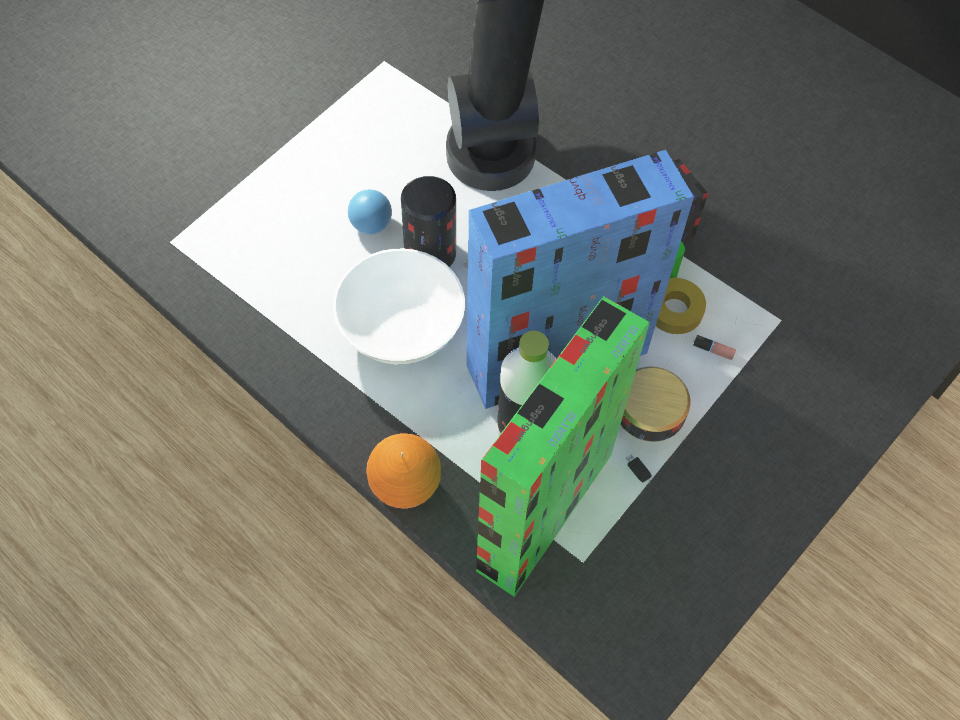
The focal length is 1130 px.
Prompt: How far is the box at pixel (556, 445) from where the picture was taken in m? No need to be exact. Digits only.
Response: 1.0

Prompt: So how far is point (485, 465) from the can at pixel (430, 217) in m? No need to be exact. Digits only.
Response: 0.4

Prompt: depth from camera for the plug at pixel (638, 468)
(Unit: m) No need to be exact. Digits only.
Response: 1.3

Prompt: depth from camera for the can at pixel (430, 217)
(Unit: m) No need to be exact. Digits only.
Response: 1.3

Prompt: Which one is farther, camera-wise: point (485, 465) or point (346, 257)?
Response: point (346, 257)

